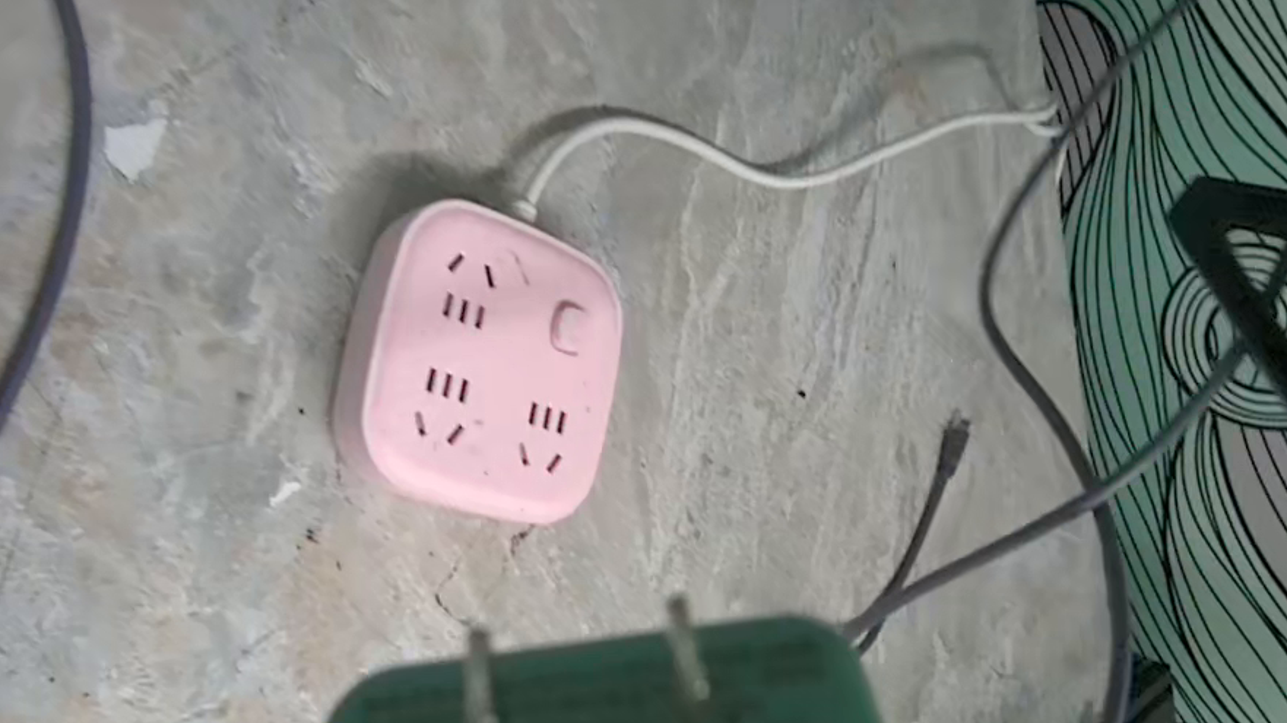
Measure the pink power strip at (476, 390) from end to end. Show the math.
Actual size ~ 9.7 cm
Opposite edges: (451, 507), (513, 219)
Apparent size = sqrt((513 - 451)**2 + (507 - 219)**2) = 295 px
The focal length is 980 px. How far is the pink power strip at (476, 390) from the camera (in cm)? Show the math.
Depth = focal length * actual size / apparent size = 980 * 9.7 / 295 = 32.2 cm
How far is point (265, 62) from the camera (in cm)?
32.9
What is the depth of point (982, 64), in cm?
59.1
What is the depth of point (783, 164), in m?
0.483
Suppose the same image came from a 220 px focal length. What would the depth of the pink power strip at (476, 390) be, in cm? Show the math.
Depth = focal length * actual size / apparent size = 220 * 9.7 / 295 = 7.2 cm
